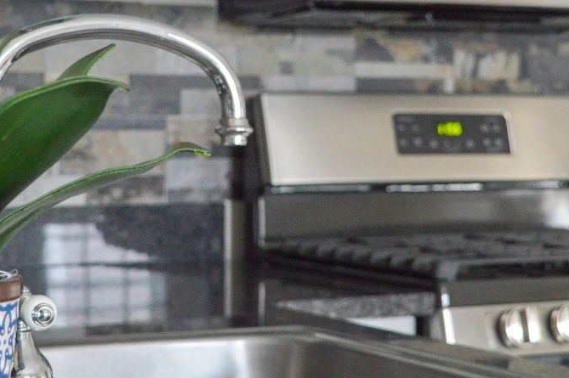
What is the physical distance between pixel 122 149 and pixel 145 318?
83 centimetres

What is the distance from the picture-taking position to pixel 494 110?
2.50 m

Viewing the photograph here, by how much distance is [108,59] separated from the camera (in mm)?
2277

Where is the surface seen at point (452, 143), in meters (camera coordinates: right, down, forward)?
(0.35, -0.10, 2.44)

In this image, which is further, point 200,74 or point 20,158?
point 200,74

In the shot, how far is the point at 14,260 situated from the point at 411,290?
77 cm

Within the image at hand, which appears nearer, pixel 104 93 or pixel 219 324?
pixel 104 93

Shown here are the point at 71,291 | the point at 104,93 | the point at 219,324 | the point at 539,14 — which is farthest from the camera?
the point at 539,14

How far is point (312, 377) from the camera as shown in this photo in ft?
4.26

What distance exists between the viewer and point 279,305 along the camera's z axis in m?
1.64

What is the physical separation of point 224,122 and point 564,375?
15.6 inches

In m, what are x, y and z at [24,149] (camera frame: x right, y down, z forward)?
(-0.12, -0.02, 0.53)

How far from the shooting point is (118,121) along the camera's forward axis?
230 cm

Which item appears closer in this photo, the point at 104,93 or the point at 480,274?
the point at 104,93

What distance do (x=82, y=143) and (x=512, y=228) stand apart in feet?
3.01

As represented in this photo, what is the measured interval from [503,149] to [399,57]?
305mm

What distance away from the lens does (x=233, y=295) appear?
1778mm

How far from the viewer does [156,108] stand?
233cm

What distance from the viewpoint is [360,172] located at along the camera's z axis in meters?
2.32

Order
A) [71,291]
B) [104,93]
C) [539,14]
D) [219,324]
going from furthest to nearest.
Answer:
[539,14], [71,291], [219,324], [104,93]

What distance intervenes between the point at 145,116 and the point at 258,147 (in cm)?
24

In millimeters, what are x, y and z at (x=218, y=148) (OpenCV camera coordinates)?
(-136, -84, 2402)

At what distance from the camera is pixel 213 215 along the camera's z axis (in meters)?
2.35
